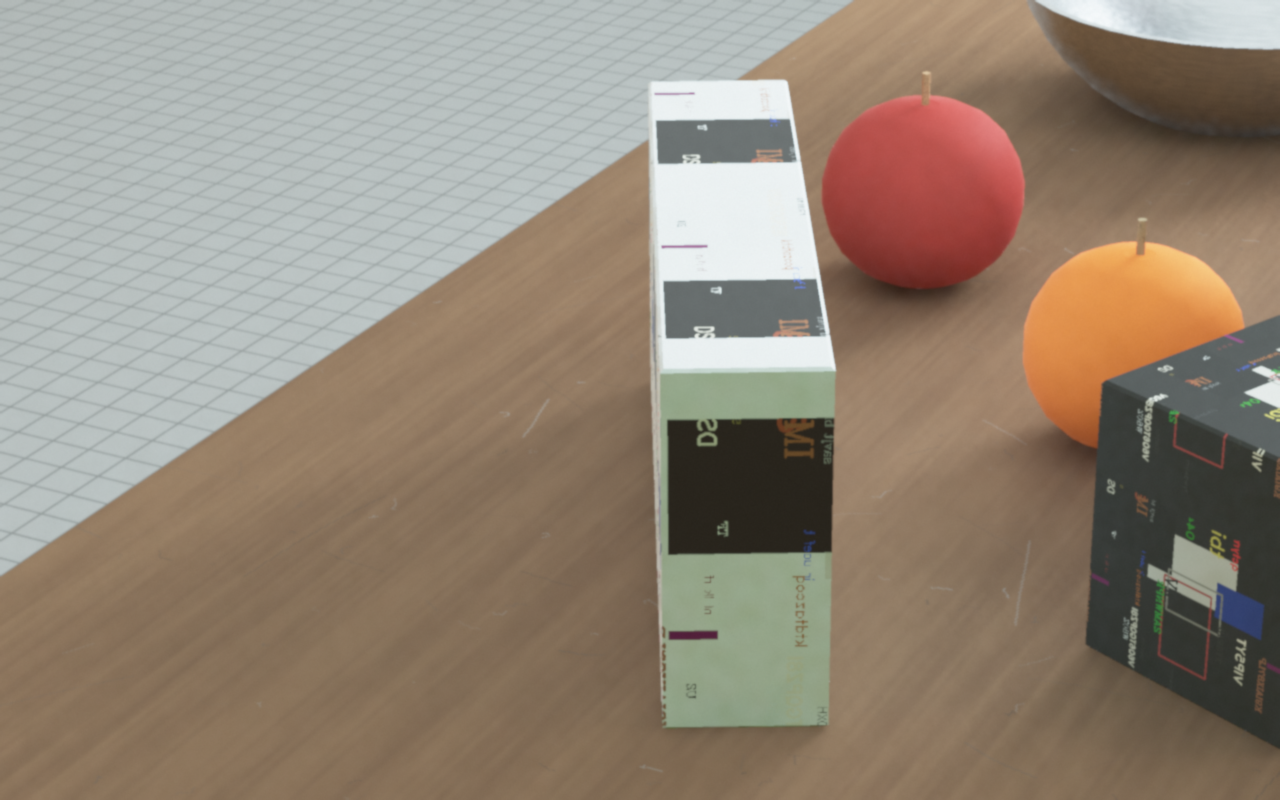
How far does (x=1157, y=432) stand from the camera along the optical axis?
70.1 centimetres

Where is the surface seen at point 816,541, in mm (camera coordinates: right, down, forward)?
(40, 32, 688)

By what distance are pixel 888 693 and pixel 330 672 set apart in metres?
0.136

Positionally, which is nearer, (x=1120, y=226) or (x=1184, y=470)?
(x=1184, y=470)

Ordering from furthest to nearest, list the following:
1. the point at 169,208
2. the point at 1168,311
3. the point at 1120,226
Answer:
1. the point at 169,208
2. the point at 1120,226
3. the point at 1168,311

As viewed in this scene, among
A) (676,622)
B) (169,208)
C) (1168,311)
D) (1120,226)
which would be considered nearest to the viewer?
(676,622)

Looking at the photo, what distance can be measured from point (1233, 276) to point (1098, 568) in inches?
9.88

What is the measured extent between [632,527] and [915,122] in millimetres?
189

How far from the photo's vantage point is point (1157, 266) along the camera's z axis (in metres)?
0.818

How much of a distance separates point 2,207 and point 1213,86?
1912mm

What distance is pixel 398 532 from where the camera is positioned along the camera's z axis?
2.629 feet

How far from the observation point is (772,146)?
798mm

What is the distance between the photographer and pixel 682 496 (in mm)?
683

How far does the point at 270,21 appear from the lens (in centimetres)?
326.7

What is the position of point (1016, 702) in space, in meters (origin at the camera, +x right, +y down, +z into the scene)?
(0.090, 0.073, 0.719)

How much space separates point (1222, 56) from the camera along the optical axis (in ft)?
3.337

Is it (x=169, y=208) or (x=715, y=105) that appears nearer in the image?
(x=715, y=105)

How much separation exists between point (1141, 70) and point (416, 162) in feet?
6.149

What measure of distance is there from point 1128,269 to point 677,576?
19.2 centimetres

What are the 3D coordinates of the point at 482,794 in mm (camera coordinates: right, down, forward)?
(-36, 90, 684)

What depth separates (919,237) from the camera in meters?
0.917

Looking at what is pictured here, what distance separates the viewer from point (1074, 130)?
107.9cm
